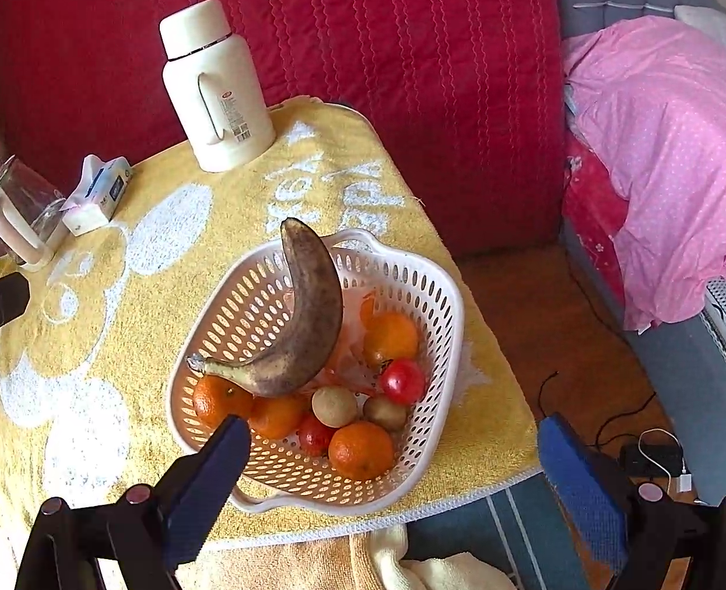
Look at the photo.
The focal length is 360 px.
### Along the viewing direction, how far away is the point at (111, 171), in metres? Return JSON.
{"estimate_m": 0.466}

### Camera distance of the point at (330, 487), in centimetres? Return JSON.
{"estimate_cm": 18.8}

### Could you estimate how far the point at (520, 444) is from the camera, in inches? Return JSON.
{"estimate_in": 8.6}

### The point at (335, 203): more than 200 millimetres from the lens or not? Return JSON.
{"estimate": true}

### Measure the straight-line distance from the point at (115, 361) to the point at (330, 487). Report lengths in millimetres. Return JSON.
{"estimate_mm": 271}

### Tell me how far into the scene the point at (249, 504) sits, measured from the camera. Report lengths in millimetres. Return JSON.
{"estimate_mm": 151}

